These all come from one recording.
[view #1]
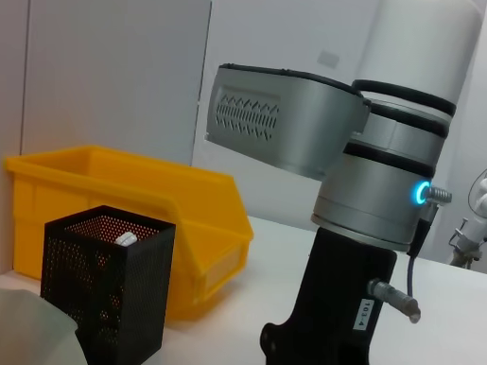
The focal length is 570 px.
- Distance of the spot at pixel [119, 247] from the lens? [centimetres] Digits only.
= 39.8
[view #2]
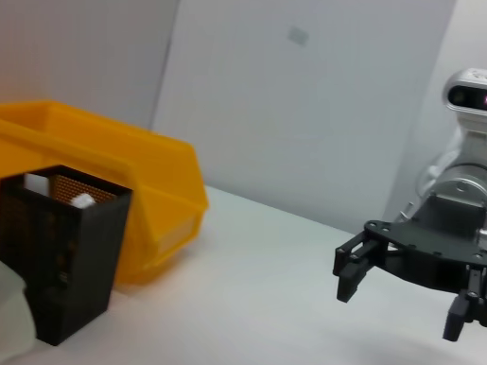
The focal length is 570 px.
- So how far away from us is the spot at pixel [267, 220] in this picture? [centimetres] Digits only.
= 83.7
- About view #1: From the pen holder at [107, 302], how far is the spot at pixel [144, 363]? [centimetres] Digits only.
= 7.9
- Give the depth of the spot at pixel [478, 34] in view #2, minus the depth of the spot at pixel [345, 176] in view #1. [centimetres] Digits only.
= 215.4
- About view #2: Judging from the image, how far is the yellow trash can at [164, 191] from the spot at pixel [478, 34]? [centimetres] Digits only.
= 223.1
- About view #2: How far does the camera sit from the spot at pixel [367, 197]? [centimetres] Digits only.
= 90.3
